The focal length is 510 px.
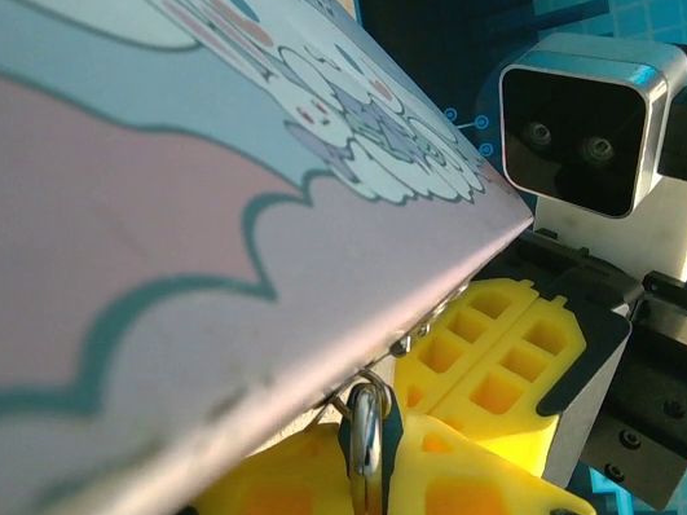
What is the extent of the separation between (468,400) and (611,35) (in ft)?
2.115

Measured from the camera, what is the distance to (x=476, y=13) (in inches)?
25.62

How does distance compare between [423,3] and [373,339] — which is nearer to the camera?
[373,339]

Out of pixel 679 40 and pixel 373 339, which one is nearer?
pixel 373 339

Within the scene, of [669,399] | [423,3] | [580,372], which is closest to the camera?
[580,372]

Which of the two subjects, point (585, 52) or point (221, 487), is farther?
point (585, 52)

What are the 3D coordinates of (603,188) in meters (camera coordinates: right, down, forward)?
(0.072, -0.019, 0.136)

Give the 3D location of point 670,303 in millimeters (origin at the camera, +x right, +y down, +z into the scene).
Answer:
(99, 14, 146)

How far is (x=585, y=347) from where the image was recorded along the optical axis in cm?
12.8

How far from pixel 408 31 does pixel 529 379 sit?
647 mm

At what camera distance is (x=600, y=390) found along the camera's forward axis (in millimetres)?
131

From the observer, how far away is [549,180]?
14.8cm

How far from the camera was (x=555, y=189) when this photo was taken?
0.486 feet

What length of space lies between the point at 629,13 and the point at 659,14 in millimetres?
33

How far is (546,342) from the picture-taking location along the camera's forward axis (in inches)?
5.34

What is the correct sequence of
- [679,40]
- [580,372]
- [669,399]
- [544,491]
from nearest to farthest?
[544,491]
[580,372]
[669,399]
[679,40]

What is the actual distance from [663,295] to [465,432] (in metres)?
0.082

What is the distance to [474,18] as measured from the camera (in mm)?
653

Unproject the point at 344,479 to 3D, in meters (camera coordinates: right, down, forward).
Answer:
(0.000, 0.031, 0.070)

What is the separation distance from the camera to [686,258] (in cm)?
14.5

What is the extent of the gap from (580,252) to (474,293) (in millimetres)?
42

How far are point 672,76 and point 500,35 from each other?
594mm

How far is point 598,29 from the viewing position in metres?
0.608
